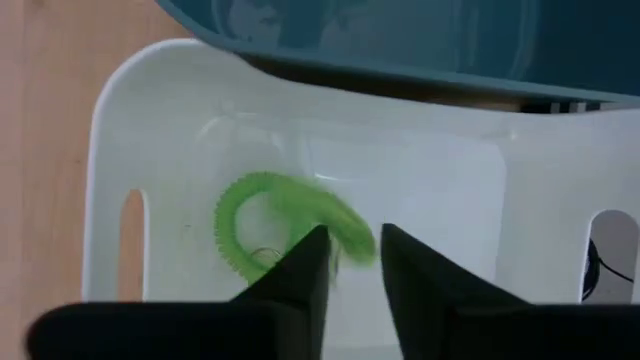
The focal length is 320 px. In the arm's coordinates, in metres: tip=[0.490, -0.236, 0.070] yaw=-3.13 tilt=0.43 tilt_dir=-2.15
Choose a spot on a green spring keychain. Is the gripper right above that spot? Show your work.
Green spring keychain: pixel (295, 226)
Spot straight below the gripper: (316, 218)
Gap right in the picture ≈ -0.011 m
Gap up in the picture ≈ -0.004 m
Picture right, in the arm's axes = (cos(yaw), sin(yaw)) = (cos(-3.13), sin(-3.13)) = (-1.000, -0.012)
Picture up, in the arm's axes = (-sin(yaw), cos(yaw)) = (0.012, -1.000)
Move = gap right · picture right + gap up · picture up = -0.011 · (-1.000, -0.012) + (-0.004) · (0.012, -1.000) = (0.011, 0.004) m
Goal = tip + move = (0.490, -0.236) + (0.011, 0.004) = (0.501, -0.232) m
Distance to move = √(0.011² + 0.004²) = 0.012 m
Lined up (within 0.02 m)? 0.012 < 0.02, so yes
